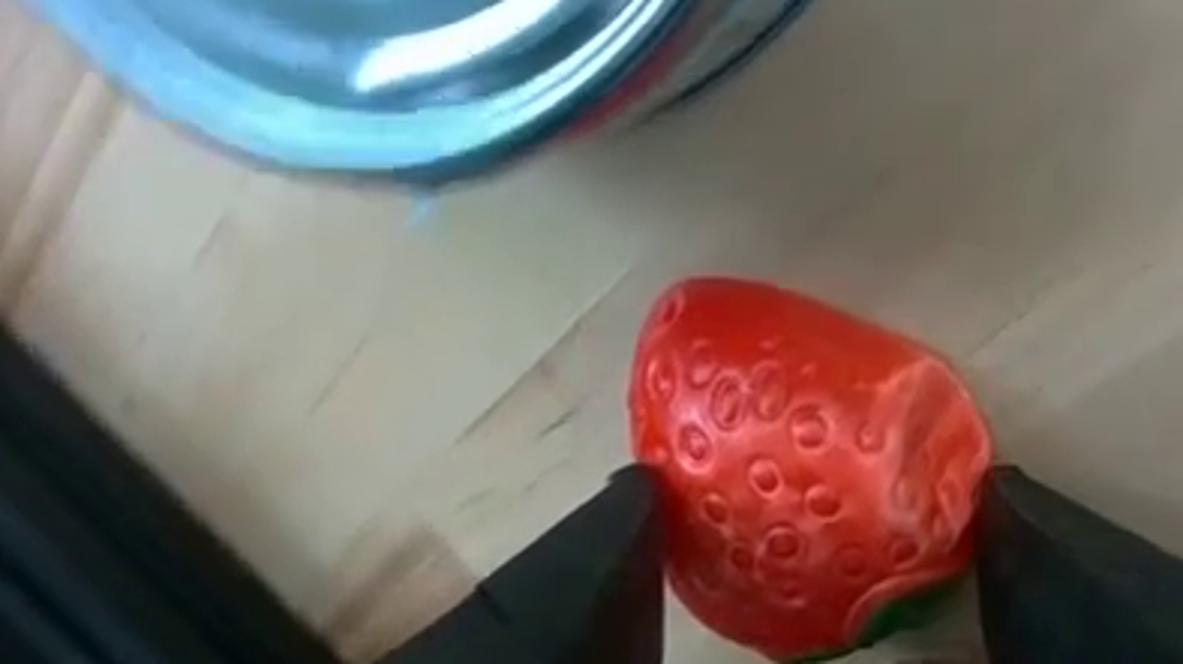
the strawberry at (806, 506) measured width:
4cm
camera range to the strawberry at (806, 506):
10cm
